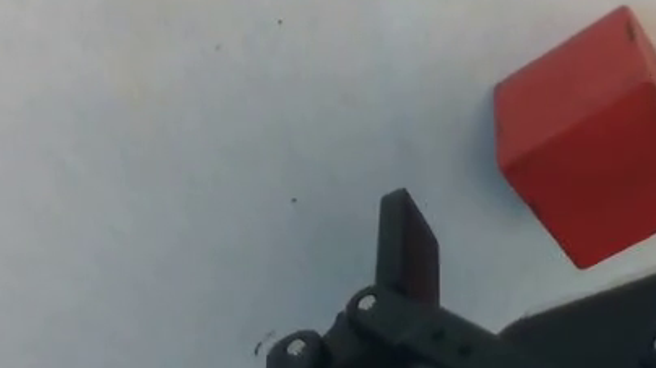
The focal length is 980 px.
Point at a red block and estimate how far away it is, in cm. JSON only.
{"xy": [601, 146], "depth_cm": 27.6}
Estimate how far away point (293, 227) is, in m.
0.362
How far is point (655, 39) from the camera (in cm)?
31.1
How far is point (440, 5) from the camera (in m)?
0.306
